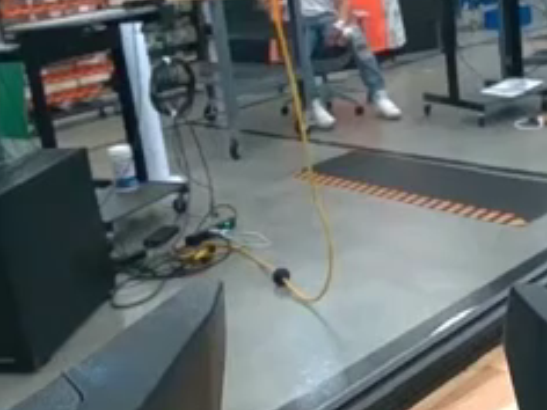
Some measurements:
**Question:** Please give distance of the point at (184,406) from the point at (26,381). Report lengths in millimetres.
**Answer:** about 2395 millimetres

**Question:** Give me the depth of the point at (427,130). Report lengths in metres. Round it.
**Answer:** about 4.04 metres

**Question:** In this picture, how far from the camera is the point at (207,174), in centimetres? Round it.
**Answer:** about 399 centimetres

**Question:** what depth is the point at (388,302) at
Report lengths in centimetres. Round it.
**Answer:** about 237 centimetres

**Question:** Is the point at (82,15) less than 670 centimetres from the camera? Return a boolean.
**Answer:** true

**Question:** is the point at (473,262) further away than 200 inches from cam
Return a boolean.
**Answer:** false

